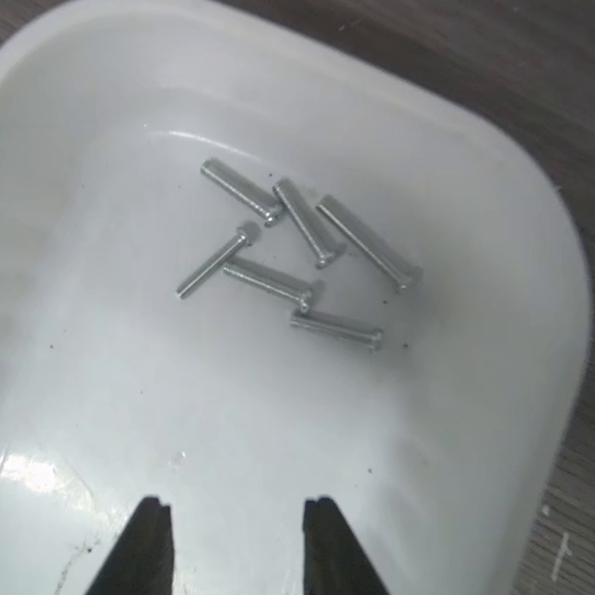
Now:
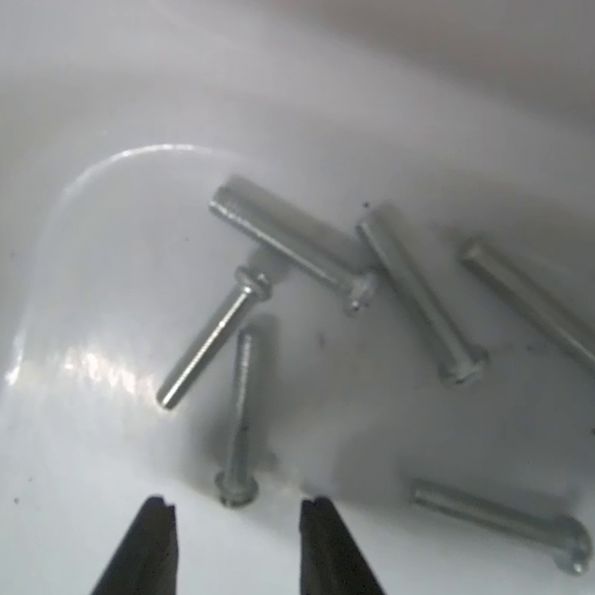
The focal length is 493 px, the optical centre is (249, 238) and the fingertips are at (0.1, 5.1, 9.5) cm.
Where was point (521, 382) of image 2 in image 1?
[347, 272]
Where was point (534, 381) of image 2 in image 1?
[353, 271]
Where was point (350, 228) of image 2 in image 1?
[267, 187]
